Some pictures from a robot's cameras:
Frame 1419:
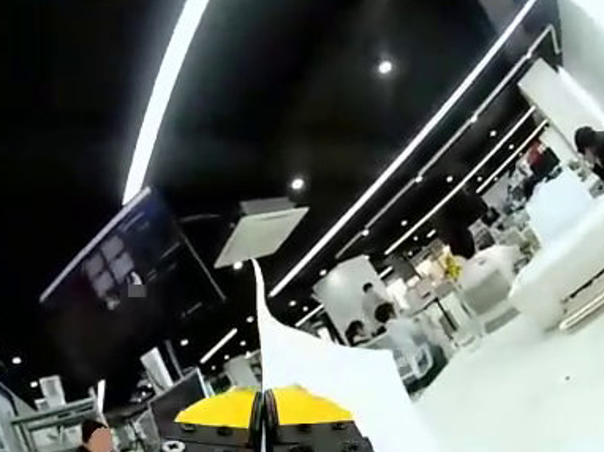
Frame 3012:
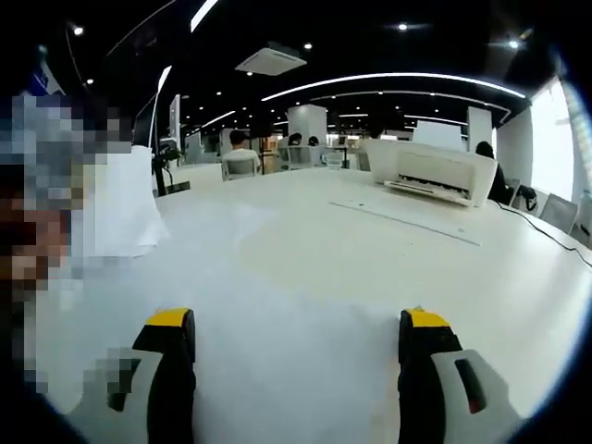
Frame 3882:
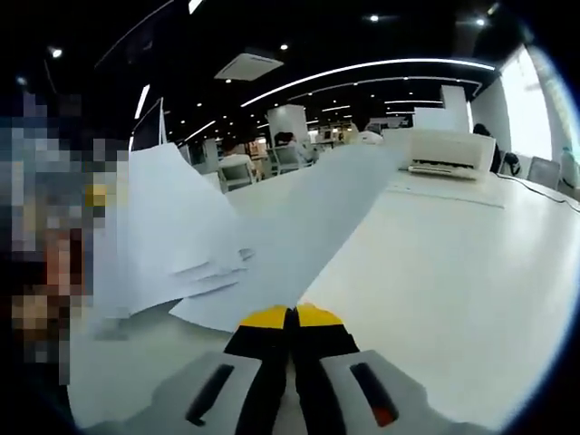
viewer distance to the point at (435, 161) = 0.50 meters
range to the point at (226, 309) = 0.13 meters
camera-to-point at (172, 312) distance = 0.12 meters
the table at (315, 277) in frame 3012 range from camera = 0.16 meters
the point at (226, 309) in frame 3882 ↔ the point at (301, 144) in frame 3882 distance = 3.03 meters
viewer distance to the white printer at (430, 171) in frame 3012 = 0.47 meters
